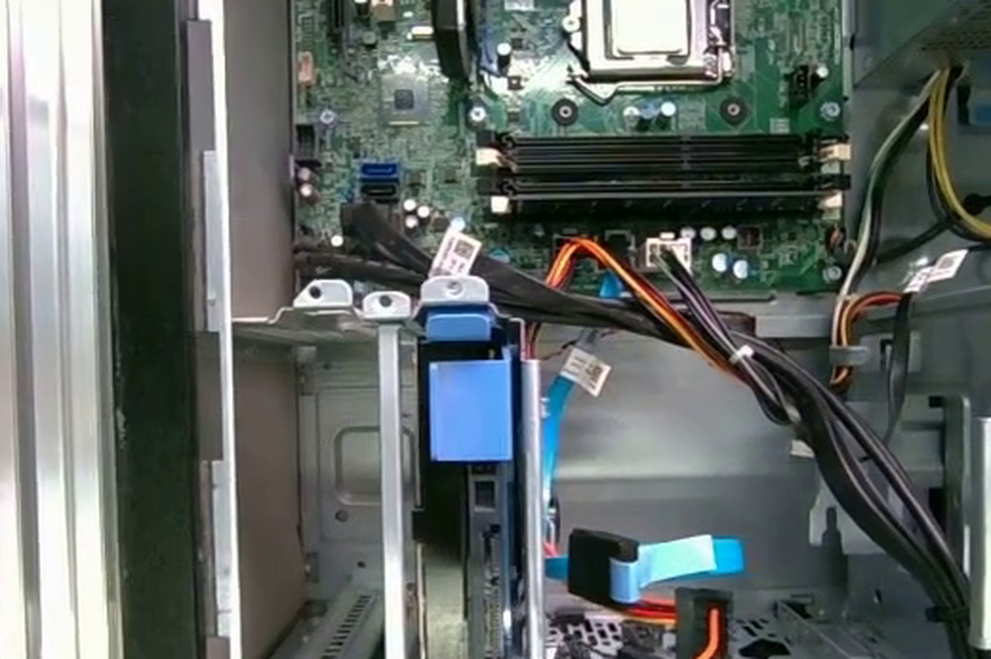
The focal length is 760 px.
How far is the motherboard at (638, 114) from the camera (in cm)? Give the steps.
Real span ≈ 24.5 cm
Opposite edges: (294, 114), (845, 114)
Apparent span = 845 - 294 = 551 px
Depth = focal length * real span / apparent span = 760 * 24.5 / 551 = 33.8 cm
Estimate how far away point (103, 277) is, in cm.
35.5
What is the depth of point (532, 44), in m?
0.334
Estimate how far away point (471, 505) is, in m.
0.204
